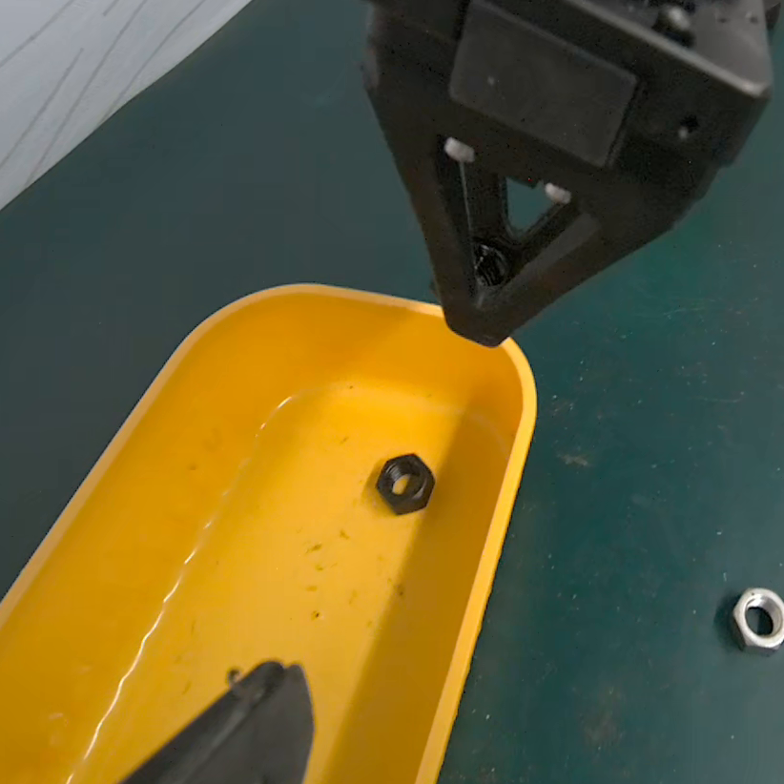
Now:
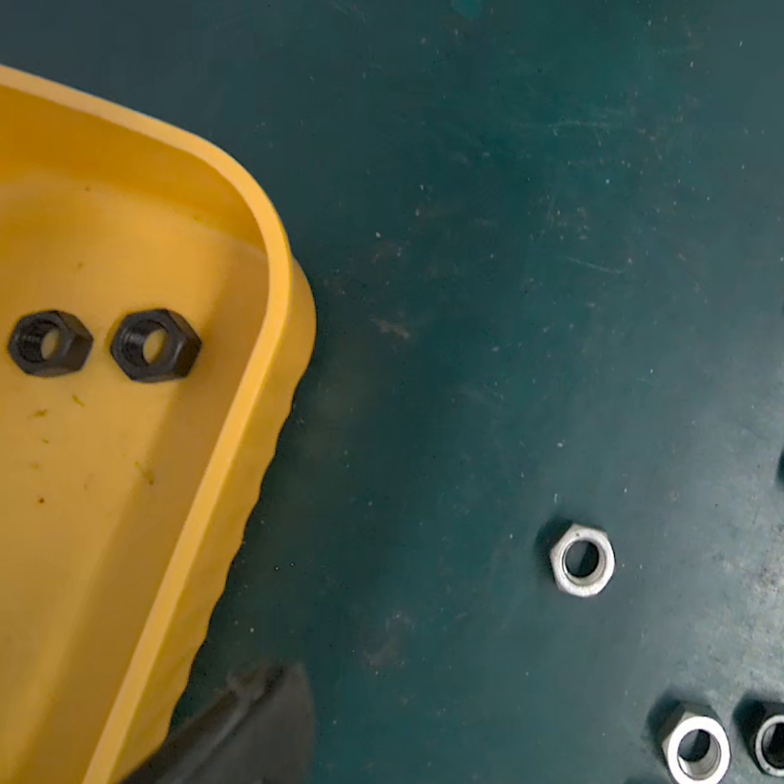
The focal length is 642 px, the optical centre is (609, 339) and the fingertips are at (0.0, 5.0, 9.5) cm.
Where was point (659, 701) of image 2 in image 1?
out of view
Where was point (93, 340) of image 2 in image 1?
[355, 488]
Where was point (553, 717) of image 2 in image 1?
[765, 778]
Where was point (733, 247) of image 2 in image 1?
out of view
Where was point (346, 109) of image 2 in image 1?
[524, 322]
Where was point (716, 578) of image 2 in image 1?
out of view
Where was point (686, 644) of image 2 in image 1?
out of view
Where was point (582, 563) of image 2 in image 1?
[759, 626]
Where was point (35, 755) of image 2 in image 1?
out of view
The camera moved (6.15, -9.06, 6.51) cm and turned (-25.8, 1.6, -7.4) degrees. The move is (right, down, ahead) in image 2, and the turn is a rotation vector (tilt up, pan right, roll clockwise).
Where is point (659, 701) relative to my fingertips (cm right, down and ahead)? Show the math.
Same point in image 1: out of view, so can't triangulate
Depth ~ 24.5 cm
Right of the camera ~ 1.9 cm
Down from the camera ~ 12.9 cm
From the fingertips = (right, down, depth) - fingertips = (1.9, 12.9, 24.5) - (0.0, 5.0, 9.5) = (1.9, 7.9, 15.0) cm
Between the fingers? no
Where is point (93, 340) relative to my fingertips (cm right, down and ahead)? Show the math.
Same point in image 1: (355, 488)
Lens distortion: small
With the camera's turn undone = (355, 488) rotated by (25.8, -1.6, 7.4) degrees = (333, 158)
Disparity in x = 333 - 93 = 240 px
Pixels from centre = 333 - 609 = -276 px
Depth = (focal length * move right - pixels from centre * move ahead) / disparity = (642 * 6.15 - (-276) * 6.51) / 240 = (3948.3 - (-1796.76)) / 240 = 5745.06 / 240 = 23.9 cm
Right of the camera = (x - centre x) * depth / focal length = (93 - 609) * 23.9 / 642 = -19.2 cm
Down from the camera = (y - centre y) * depth / focal length = (340 - 339) * 23.9 / 642 = 0.0 cm
From the fingertips = (right, down, depth) - fingertips = (-19.2, 0.0, 23.9) - (0.0, 5.0, 9.5) = (-19.2, -5.0, 14.4) cm
Between the fingers? no
